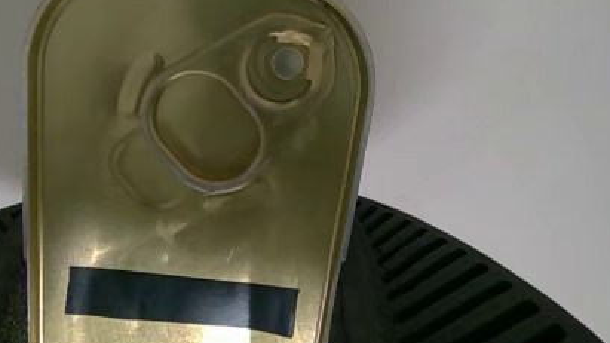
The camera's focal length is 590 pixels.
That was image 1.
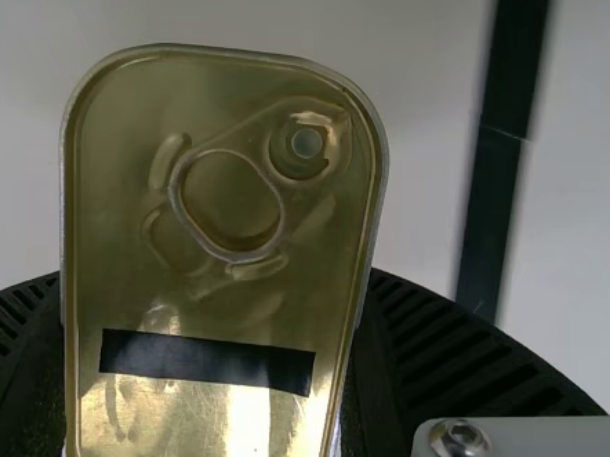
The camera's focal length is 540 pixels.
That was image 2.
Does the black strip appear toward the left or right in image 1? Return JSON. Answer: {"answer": "left"}
